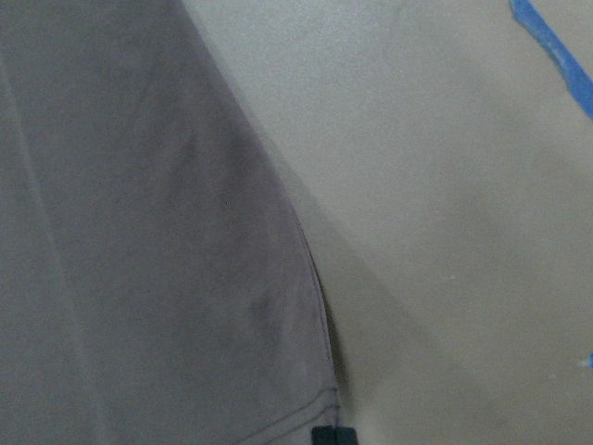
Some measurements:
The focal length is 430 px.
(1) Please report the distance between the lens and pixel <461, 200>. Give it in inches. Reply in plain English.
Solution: The distance between the lens and pixel <461, 200> is 8 inches.
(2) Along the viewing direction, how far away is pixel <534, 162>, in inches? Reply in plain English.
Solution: Pixel <534, 162> has a depth from the camera of 7 inches.
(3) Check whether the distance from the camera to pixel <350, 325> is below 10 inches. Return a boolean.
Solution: True
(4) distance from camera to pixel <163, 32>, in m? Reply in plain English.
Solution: The distance from the camera to pixel <163, 32> is 0.24 metres.
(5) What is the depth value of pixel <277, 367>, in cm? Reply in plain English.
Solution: In camera coordinates, pixel <277, 367> has a depth of 20 centimetres.
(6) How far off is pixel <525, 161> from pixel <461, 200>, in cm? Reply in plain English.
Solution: The real-world distance between pixel <461, 200> and pixel <525, 161> is approximately 3 centimetres.
